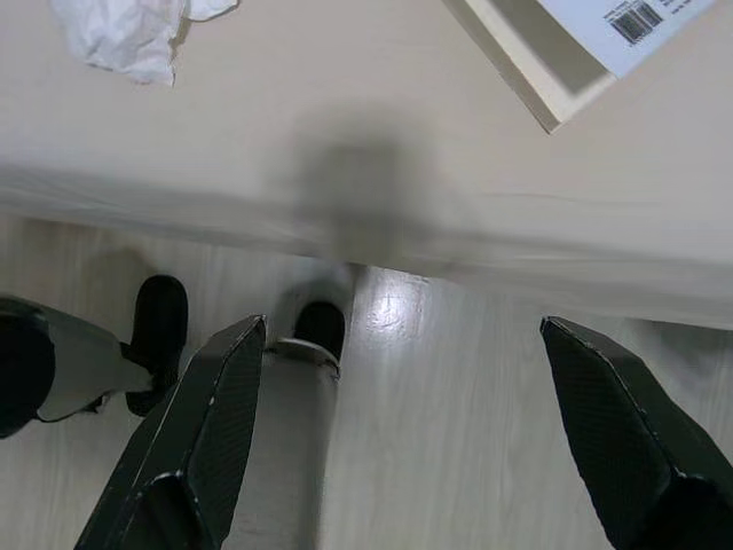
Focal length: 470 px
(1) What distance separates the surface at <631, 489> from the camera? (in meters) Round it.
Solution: 0.07 m
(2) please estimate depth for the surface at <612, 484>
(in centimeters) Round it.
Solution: 8 cm
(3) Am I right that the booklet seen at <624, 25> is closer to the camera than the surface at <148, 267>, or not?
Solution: yes
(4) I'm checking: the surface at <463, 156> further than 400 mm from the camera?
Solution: no
